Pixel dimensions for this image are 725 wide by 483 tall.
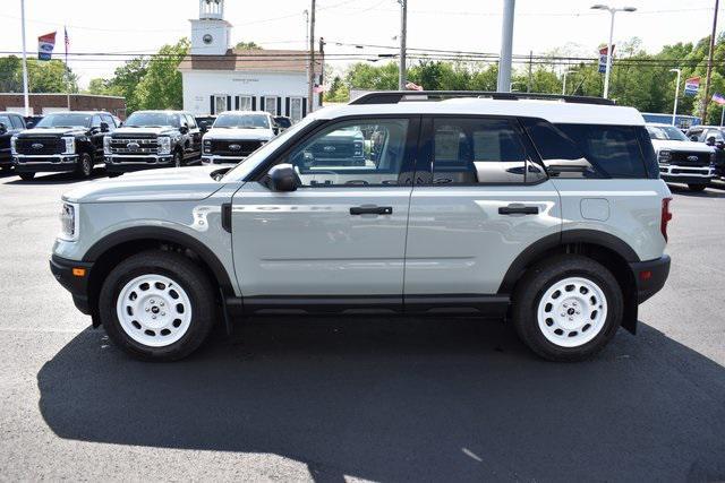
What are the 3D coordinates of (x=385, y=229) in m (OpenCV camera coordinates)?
(0.17, -0.09, 4.79)

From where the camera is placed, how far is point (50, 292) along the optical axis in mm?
6871

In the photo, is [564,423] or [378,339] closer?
[564,423]

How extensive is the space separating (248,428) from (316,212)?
1.57m

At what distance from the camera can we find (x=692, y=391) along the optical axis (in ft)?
15.0

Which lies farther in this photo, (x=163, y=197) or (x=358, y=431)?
(x=163, y=197)

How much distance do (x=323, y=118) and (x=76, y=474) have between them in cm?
281

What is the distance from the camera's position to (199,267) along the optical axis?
5.01 m

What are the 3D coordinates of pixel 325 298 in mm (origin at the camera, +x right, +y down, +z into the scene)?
(-268, 412, 4887)

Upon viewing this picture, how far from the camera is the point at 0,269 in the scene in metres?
7.79

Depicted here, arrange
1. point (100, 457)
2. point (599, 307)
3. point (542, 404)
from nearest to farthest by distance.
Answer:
point (100, 457)
point (542, 404)
point (599, 307)

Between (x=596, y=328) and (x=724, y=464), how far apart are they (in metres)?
1.61

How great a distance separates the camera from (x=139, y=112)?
20031 mm

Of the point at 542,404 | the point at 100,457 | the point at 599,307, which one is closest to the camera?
the point at 100,457

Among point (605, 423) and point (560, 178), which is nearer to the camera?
point (605, 423)

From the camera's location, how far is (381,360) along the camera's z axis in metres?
5.11

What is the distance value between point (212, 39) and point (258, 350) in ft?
187

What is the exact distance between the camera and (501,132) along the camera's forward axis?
5.03 metres

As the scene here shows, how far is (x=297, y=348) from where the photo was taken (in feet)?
17.5

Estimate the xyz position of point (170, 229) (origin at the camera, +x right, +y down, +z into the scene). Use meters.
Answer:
(-1.36, -0.09, 4.77)

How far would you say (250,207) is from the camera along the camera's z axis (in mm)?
4738

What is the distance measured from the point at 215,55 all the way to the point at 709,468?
58.8 metres

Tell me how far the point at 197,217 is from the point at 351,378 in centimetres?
158
